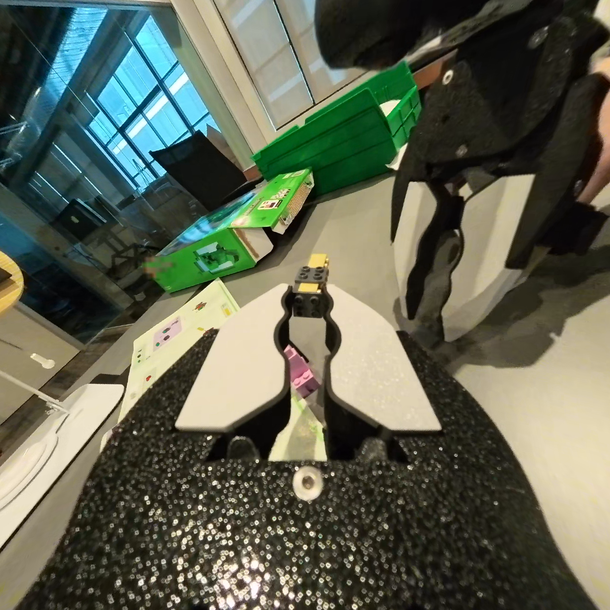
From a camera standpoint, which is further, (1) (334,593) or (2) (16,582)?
(2) (16,582)

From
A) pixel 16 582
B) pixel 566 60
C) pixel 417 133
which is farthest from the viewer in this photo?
pixel 16 582

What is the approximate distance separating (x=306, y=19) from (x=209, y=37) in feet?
4.196

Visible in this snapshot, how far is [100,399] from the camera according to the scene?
1.116 ft

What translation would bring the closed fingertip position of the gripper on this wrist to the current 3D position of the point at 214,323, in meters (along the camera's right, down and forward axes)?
(-0.122, 0.034, 0.200)

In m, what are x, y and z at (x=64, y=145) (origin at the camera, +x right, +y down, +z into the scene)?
(-3.672, -2.441, 3.905)

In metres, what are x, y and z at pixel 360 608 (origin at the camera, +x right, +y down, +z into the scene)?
(0.008, 0.043, 0.037)

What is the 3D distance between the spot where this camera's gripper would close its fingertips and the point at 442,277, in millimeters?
135

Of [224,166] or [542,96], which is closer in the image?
[542,96]

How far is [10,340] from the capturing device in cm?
260.6

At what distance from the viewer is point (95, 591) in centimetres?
3.8

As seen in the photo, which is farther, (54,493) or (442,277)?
(54,493)

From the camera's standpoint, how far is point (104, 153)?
419.5 centimetres

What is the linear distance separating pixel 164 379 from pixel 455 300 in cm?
14.6

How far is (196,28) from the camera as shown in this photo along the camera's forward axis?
3161 mm

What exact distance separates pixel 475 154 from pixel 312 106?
4365mm

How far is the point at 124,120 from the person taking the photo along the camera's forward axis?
412.0cm

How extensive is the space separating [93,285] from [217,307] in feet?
13.026

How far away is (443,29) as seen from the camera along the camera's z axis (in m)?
0.098

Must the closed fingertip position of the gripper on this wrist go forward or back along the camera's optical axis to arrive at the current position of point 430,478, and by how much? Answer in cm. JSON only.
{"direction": "back", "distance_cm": 9.3}

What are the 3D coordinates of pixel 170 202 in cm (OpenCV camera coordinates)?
(-184.1, -139.9, 349.4)

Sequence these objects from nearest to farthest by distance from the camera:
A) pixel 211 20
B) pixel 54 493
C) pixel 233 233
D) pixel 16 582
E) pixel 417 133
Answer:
pixel 417 133 → pixel 16 582 → pixel 54 493 → pixel 233 233 → pixel 211 20

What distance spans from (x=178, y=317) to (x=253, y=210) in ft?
0.703

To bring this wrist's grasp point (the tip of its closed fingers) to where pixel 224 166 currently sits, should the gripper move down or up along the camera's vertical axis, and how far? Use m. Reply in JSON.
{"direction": "up", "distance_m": 0.765}

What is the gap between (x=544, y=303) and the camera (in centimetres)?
15.7

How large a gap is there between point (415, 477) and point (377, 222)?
0.331 metres

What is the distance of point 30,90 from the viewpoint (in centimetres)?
332.5
